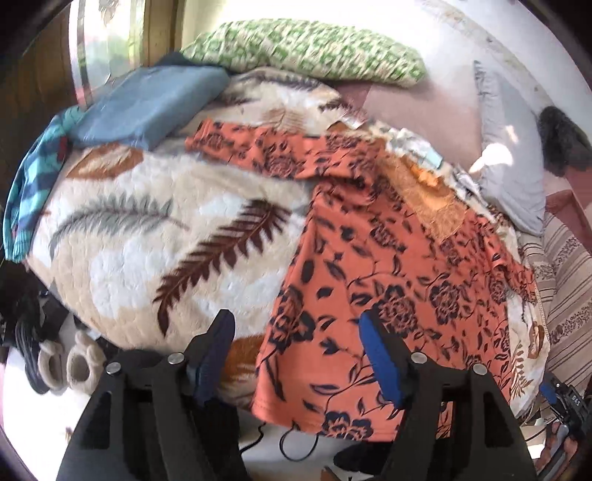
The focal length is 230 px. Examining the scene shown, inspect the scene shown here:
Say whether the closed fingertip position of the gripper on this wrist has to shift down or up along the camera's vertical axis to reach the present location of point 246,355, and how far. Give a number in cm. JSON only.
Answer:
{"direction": "down", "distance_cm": 6.8}

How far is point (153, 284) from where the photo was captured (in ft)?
0.70

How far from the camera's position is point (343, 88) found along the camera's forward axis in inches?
21.22

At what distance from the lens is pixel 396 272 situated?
283mm

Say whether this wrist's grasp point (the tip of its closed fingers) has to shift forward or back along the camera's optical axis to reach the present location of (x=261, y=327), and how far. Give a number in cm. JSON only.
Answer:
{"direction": "forward", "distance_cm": 9.6}

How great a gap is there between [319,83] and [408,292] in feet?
1.90

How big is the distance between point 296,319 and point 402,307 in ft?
0.47

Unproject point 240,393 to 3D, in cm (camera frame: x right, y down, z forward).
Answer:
(-5.8, 14.6, 20.3)

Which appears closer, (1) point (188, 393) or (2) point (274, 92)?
(1) point (188, 393)

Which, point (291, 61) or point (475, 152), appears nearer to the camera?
point (291, 61)

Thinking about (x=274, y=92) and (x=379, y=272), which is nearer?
(x=379, y=272)

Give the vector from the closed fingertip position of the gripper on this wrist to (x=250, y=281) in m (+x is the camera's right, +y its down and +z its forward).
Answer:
(-0.049, -0.006, 0.115)

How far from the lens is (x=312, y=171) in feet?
1.05

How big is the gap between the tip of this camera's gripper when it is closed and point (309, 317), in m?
0.11

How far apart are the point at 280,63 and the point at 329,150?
1.140 feet

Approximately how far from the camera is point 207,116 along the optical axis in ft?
1.24

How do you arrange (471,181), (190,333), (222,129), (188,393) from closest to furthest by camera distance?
(188,393) < (190,333) < (222,129) < (471,181)

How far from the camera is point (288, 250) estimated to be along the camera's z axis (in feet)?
0.91

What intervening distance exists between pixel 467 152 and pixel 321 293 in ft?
2.31

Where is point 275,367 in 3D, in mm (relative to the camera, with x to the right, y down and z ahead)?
(-19, 107, 197)

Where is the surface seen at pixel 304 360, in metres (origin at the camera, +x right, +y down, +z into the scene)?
(0.010, 0.108, 0.214)

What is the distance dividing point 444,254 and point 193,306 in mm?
409

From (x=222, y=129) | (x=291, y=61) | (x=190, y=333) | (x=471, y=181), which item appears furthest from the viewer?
(x=471, y=181)

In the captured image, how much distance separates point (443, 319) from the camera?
0.924 ft

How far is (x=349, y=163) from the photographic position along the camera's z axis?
0.33 metres

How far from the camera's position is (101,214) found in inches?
8.89

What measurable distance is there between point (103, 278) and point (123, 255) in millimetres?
39
